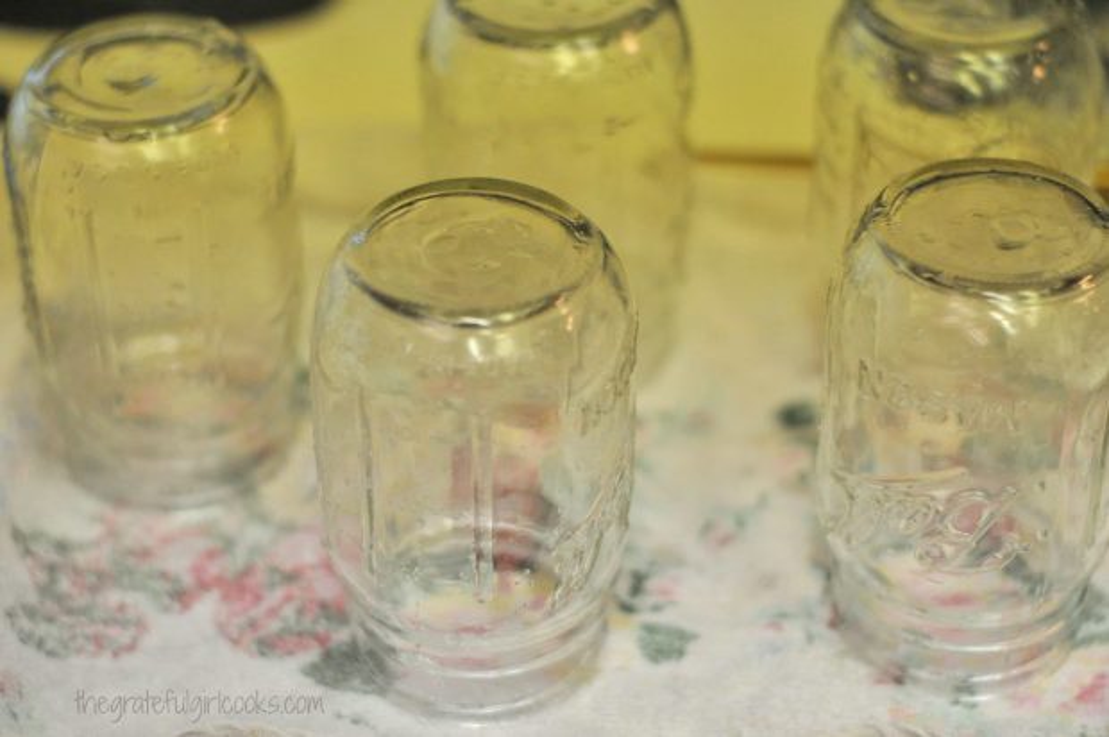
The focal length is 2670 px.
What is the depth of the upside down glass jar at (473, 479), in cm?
68.2
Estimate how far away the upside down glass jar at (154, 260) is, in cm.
75.1
